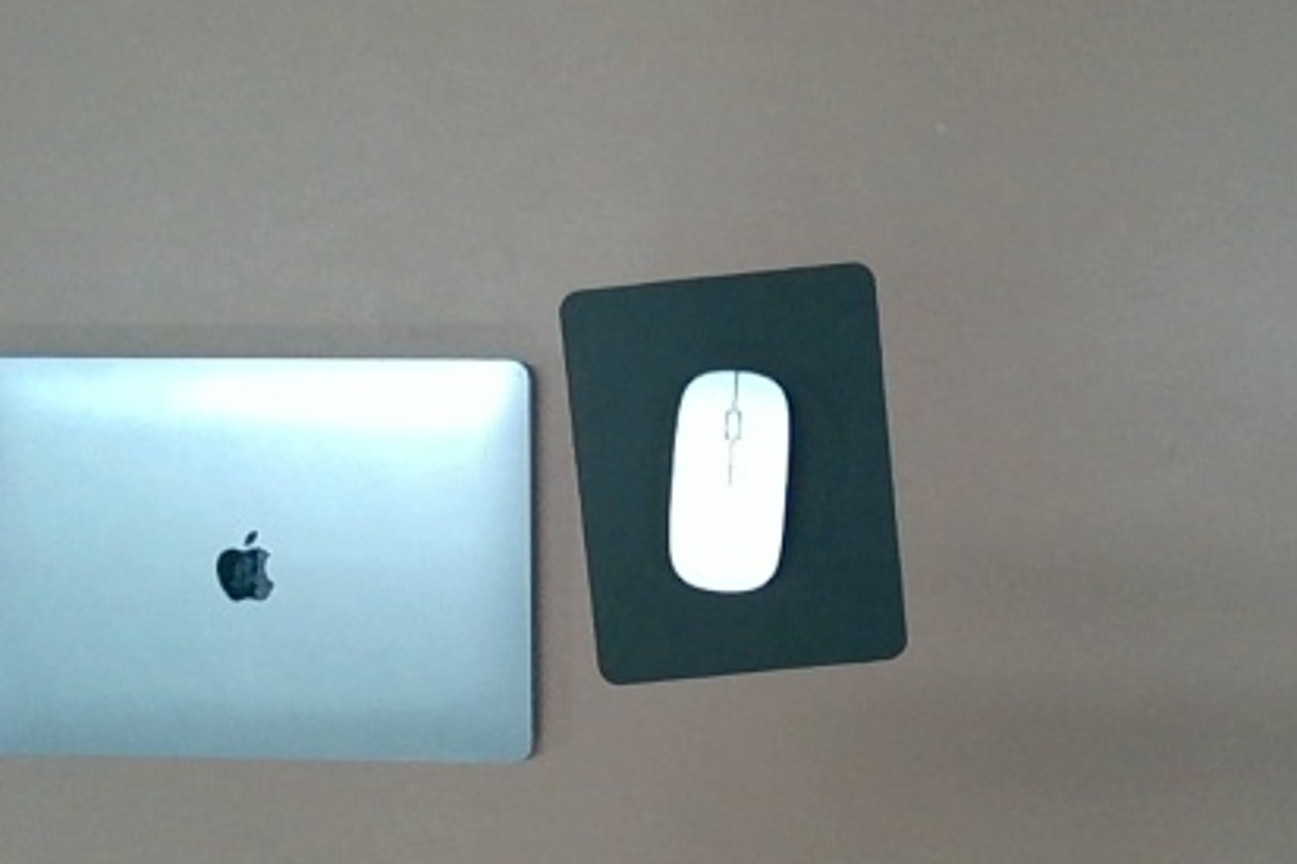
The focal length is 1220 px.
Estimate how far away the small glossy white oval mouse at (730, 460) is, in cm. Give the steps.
Real size: about 11.1 cm
Edge pixels: (723, 593), (735, 373)
Apparent size = sqrt((735 - 723)^2 + (593 - 373)^2) = 220 px
Depth = focal length * real size / apparent size = 1220 * 11.1 / 220 = 61.6 cm
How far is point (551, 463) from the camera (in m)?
0.638
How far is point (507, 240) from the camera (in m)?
0.628
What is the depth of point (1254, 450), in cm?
63.7
